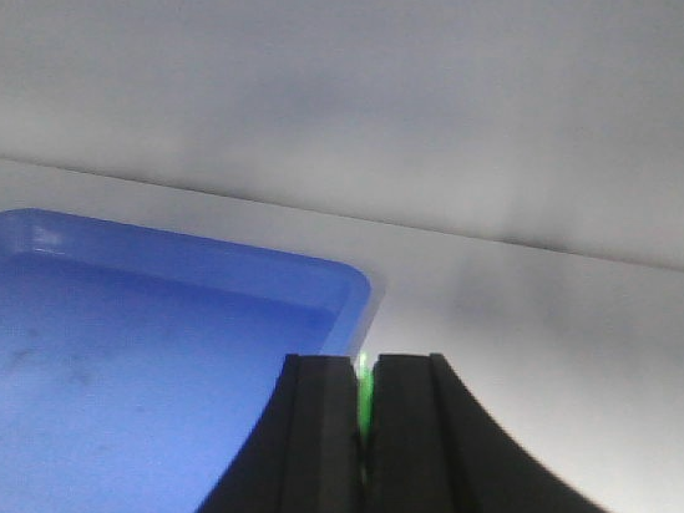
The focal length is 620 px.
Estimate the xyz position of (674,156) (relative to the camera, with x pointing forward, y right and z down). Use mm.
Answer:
(484, 266, -80)

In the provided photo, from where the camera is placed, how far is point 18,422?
36.1 centimetres

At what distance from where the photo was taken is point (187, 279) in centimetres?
48.7

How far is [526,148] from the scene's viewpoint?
1.701 ft

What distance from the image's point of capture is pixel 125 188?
63.9 centimetres

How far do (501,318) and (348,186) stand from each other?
208 millimetres

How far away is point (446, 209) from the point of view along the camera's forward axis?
570mm

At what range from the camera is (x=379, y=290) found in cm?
48.8

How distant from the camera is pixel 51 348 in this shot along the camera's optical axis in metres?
0.417

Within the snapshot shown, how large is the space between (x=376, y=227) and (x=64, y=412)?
12.18 inches

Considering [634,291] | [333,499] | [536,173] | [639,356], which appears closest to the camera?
[333,499]

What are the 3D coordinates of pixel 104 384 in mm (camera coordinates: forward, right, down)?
(388, -146, 78)

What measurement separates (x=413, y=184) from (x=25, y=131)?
426 mm

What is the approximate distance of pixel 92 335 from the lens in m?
0.428

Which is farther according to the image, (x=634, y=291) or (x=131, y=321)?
(x=634, y=291)

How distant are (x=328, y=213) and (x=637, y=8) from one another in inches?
12.51

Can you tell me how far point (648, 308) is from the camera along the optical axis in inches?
18.64

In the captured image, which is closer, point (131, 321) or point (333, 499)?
point (333, 499)

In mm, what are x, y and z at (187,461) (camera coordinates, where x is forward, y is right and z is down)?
(339, -83, 110)

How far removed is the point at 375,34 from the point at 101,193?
1.048 ft

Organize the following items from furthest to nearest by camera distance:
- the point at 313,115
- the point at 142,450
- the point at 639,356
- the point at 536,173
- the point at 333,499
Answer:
the point at 313,115 → the point at 536,173 → the point at 639,356 → the point at 142,450 → the point at 333,499

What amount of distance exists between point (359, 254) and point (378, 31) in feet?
0.621

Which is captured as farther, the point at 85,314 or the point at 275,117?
the point at 275,117
